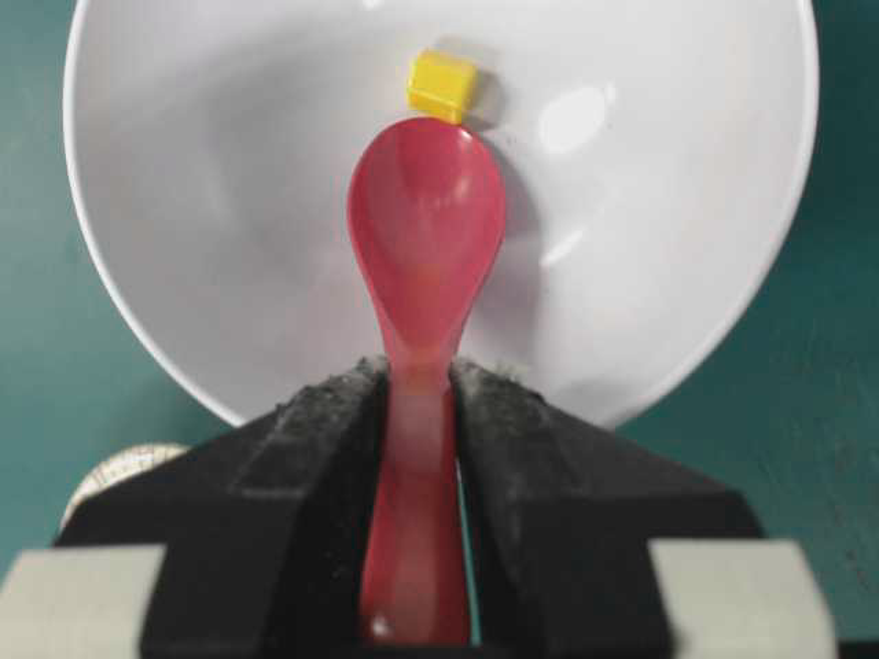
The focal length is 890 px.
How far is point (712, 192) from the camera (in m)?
0.191
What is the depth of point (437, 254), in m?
0.189
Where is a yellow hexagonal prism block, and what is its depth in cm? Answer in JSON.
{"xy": [442, 84], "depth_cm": 22.0}
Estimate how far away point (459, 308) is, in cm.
18.1
